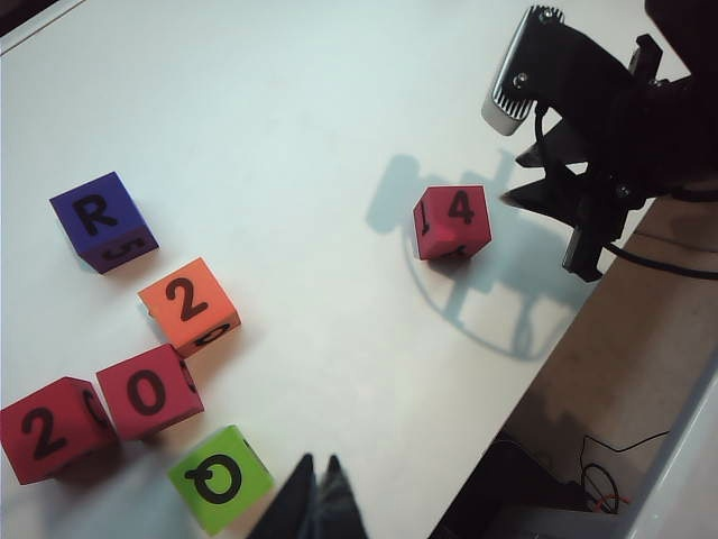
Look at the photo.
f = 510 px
### Depth to point <129, 102>, please.
46.4 centimeters

### Estimate the real-world distance between the lime-green foam cube seen at <221, 480> and point <468, 407>.
20.8 centimeters

### Ranking the lime-green foam cube seen at <221, 480> and point <258, 355> by distance from the camera, which comes out farther?
point <258, 355>

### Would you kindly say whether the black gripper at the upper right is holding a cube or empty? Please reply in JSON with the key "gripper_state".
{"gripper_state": "empty"}

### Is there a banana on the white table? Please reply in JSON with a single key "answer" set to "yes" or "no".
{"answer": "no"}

### Point <661, 391>: less than 200 centimeters from camera? (yes/no)
yes

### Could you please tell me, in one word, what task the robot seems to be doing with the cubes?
Sorting

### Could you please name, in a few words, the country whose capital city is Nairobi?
Kenya

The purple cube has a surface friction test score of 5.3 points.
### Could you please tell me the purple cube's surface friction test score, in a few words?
5.3 points

